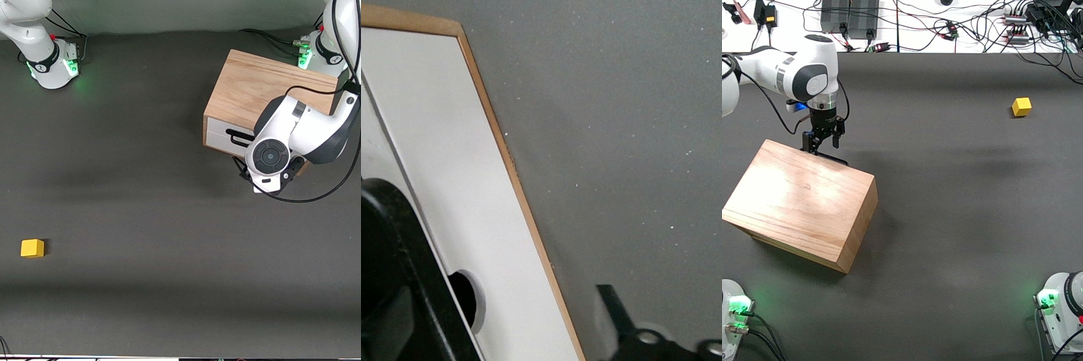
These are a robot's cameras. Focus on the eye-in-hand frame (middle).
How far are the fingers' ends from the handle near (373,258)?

Looks like 6.7 centimetres.

